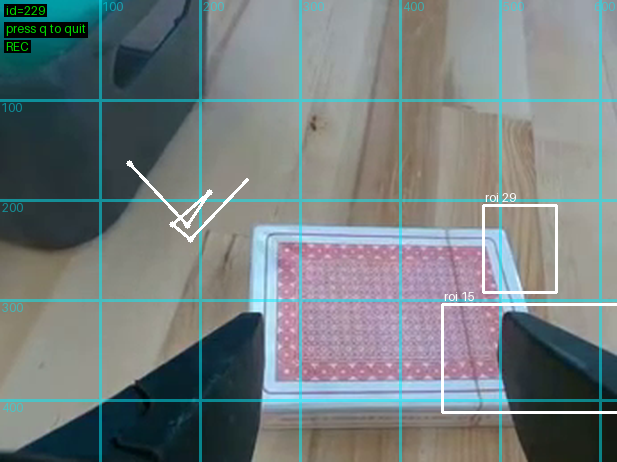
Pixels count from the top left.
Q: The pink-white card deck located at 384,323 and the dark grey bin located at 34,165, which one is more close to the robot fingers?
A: the pink-white card deck
